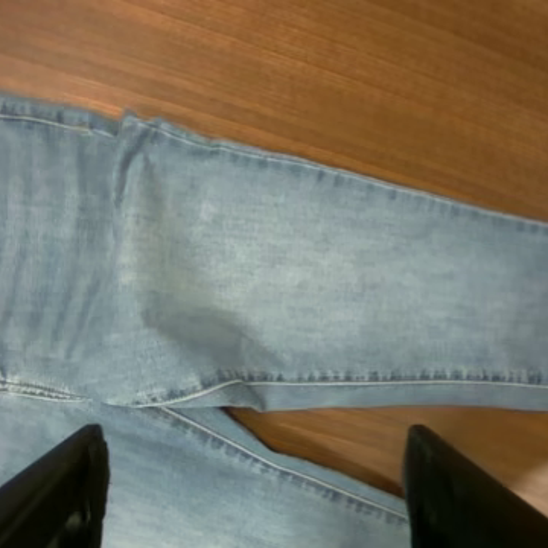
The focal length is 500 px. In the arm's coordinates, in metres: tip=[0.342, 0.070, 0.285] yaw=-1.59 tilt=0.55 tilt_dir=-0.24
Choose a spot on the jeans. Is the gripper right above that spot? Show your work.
Jeans: pixel (227, 274)
Spot straight below the gripper: (208, 348)
Error right in the picture: about 0.014 m
Error up in the picture: about 0.059 m
Picture right, in the arm's axes = (cos(yaw), sin(yaw)) = (cos(-1.59), sin(-1.59)) = (-0.019, -1.000)
Picture up, in the arm's axes = (-sin(yaw), cos(yaw)) = (1.000, -0.019)
Move = error right * picture right + error up * picture up = 0.014 * (-0.019, -1.000) + 0.059 * (1.000, -0.019) = (0.059, -0.015) m
New position = tip + move = (0.342, 0.070) + (0.059, -0.015) = (0.401, 0.055) m
Length of the move = sqrt(0.059^2 + (-0.015)^2) = 0.061 m
Lined up (within 0.02 m)? 0.061 >= 0.02, so no
